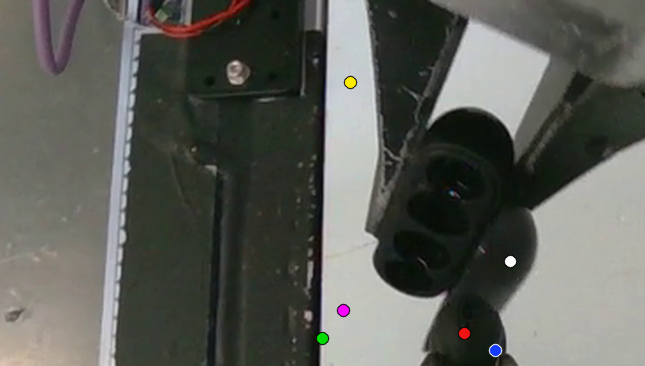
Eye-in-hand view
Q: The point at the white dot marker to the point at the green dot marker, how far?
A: 11 inches
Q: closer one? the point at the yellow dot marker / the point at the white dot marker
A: The point at the white dot marker
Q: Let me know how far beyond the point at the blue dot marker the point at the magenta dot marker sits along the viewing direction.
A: 12 inches
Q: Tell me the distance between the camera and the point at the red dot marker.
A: 5 inches
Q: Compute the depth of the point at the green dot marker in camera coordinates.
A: 17 inches
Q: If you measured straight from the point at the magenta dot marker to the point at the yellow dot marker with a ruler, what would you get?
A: 5 inches
